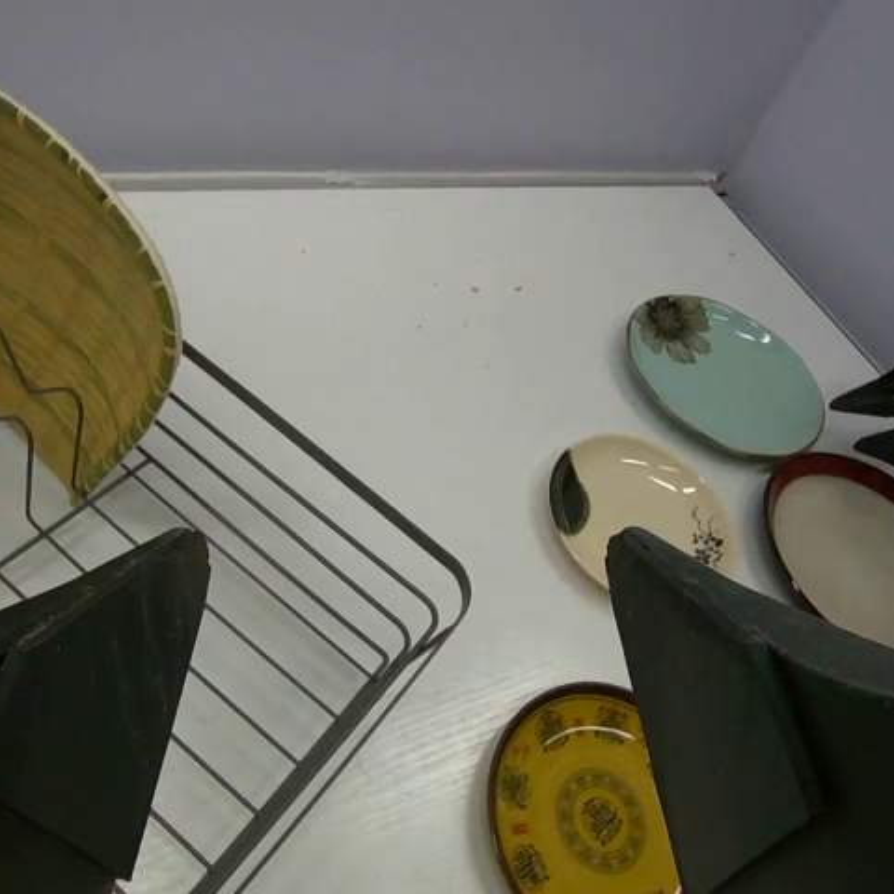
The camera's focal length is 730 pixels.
Would the yellow ribbed plate at pixel x=27, y=243 require a move to the left to line up with the stationary gripper? Answer yes or no.
=> no
Keeping the dish rack at pixel x=338, y=600 where it is, which way must the yellow ribbed plate at pixel x=27, y=243 be moved to reach it, right or left?
=> right
With the dish rack at pixel x=338, y=600 as the fixed target, is the yellow ribbed plate at pixel x=27, y=243 moved down or up in the image?
=> down
